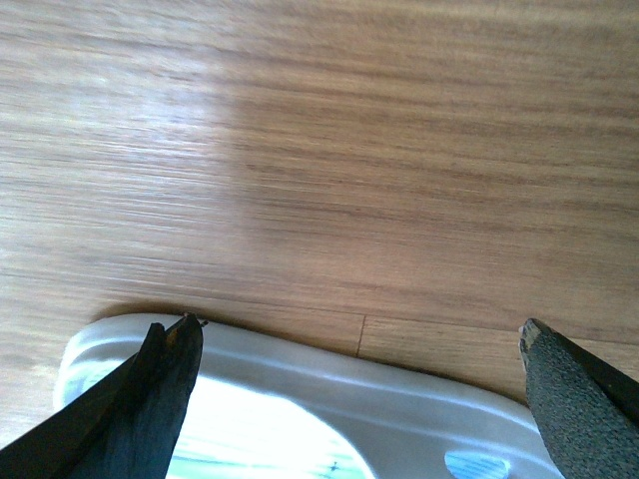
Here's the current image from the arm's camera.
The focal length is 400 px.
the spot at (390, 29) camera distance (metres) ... 0.085
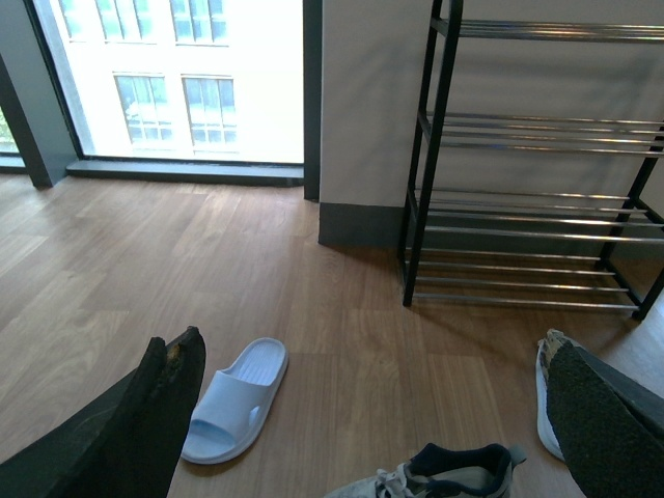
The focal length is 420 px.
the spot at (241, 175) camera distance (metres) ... 1.435
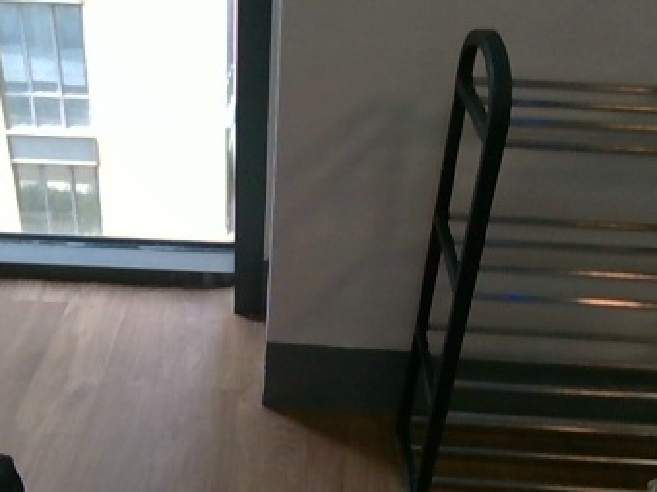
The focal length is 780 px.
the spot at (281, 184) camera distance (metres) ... 0.845
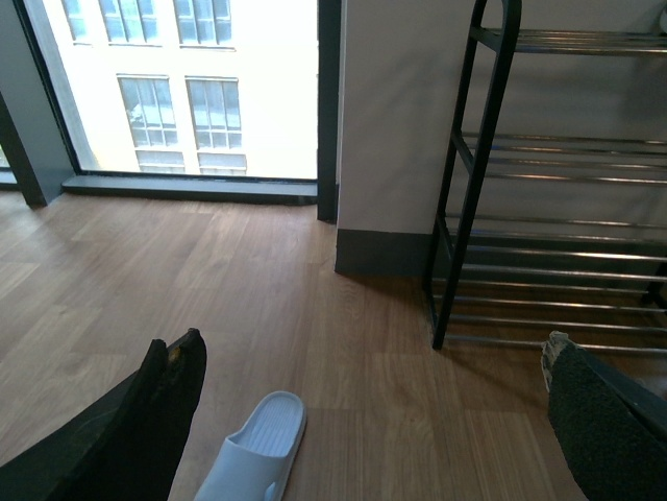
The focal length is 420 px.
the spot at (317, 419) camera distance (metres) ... 0.658
